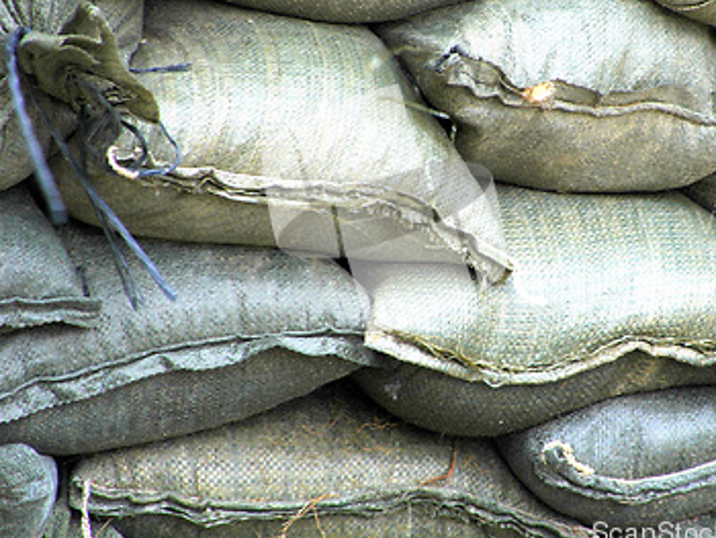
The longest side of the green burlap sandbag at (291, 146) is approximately 0.46 m.
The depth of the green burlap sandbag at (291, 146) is 1.54 m.
